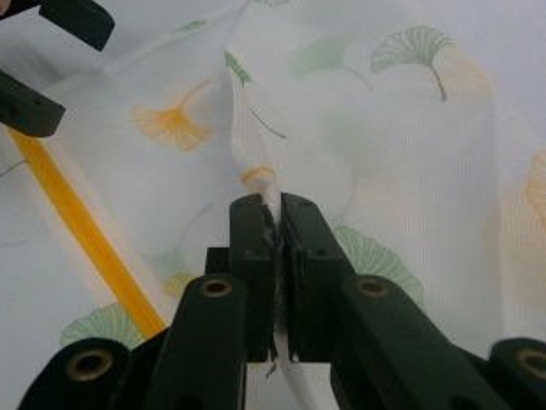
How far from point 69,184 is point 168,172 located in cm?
5.5

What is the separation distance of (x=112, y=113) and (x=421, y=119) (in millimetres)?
190

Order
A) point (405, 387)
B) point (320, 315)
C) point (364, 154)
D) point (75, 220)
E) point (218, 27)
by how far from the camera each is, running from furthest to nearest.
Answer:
point (218, 27), point (364, 154), point (75, 220), point (320, 315), point (405, 387)

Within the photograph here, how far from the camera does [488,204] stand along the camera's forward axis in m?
0.208

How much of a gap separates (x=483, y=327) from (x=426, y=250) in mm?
40

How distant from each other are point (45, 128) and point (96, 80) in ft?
0.317

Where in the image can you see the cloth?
[253,159]

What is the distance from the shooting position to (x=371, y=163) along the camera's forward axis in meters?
0.220

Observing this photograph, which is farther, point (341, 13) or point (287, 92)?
point (341, 13)

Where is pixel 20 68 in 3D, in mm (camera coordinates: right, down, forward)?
(-178, -96, 253)

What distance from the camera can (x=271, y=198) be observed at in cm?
12.4

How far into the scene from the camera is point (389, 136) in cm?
23.1

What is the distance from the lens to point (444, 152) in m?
0.226

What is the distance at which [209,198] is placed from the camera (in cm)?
20.4

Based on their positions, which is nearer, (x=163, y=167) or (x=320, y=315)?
(x=320, y=315)

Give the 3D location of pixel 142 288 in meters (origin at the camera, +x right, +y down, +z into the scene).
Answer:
(-0.062, 0.040, 0.176)

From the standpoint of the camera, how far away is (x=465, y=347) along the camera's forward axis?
0.551ft

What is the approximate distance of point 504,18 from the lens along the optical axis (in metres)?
0.299
